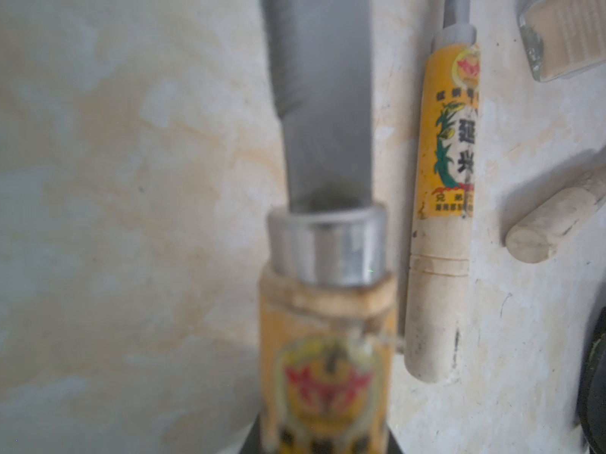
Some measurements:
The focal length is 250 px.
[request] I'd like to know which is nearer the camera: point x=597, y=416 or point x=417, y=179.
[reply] point x=417, y=179
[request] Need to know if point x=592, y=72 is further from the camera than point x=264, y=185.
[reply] yep
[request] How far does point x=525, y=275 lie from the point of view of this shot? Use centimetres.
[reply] 15.9 centimetres
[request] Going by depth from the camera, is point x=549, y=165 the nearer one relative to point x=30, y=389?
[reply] nope
